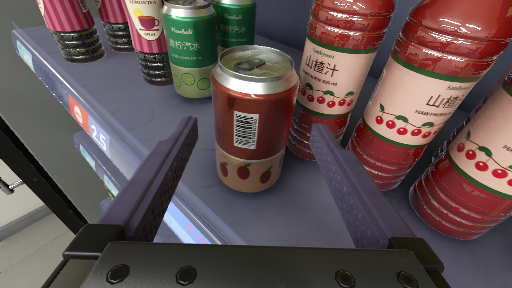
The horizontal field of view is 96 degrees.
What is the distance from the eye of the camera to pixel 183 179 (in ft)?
0.77

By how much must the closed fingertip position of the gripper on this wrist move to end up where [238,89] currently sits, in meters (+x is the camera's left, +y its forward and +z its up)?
(0.011, -0.016, 0.026)

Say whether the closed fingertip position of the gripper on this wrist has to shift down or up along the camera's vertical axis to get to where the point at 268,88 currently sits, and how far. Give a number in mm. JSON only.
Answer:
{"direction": "up", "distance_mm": 26}

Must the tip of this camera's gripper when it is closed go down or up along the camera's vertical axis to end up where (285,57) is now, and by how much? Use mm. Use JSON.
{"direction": "up", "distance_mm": 57}

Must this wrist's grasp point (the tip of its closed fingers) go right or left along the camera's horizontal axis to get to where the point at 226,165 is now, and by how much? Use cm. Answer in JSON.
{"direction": "left", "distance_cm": 2.5}

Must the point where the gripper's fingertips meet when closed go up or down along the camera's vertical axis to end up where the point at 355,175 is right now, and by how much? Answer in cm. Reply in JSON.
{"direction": "down", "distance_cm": 2.4}

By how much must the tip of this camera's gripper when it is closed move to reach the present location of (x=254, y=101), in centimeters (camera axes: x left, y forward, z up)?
(0.0, -1.6, 1.8)

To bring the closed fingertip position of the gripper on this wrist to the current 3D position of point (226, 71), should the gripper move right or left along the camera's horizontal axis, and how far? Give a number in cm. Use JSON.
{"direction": "left", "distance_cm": 1.9}

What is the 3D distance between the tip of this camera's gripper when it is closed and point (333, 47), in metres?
0.09

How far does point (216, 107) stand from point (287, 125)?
5.7 centimetres

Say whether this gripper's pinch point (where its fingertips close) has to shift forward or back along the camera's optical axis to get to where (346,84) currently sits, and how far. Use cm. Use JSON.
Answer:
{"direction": "forward", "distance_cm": 3.2}

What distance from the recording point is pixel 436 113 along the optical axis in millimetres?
174

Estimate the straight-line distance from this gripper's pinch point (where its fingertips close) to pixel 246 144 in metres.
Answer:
0.02

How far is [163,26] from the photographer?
283mm

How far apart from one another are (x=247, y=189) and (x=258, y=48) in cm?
12.3

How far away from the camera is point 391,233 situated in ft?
0.26

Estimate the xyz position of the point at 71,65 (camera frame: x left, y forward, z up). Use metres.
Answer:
(0.311, 0.393, 0.132)

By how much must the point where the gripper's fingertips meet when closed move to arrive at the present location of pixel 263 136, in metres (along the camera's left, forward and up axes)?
(-0.006, 0.006, -0.004)

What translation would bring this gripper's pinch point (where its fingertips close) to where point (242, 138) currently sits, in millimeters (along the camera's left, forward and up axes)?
(9, 7, -5)

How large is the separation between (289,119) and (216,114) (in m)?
0.06
